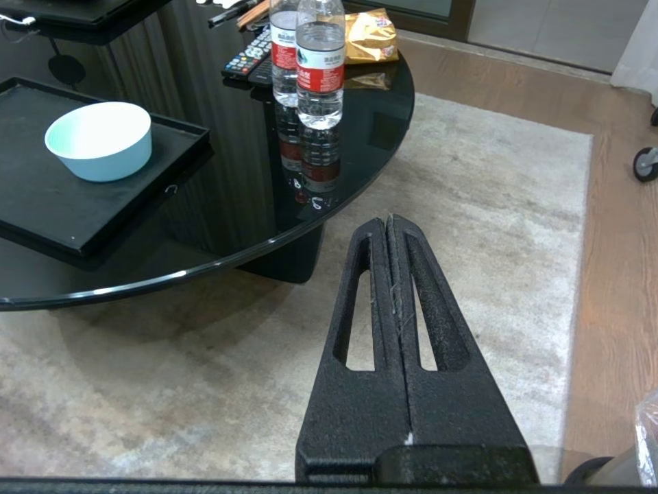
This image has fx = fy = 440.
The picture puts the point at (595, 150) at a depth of 138.7 cm.
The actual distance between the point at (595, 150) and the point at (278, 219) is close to 130.2 cm.
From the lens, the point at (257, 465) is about 74.8 cm away.
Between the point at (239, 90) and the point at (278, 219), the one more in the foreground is the point at (278, 219).
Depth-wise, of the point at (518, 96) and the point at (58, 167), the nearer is the point at (58, 167).
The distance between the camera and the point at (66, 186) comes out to 55.1 cm.
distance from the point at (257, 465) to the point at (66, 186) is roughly 52.5 cm
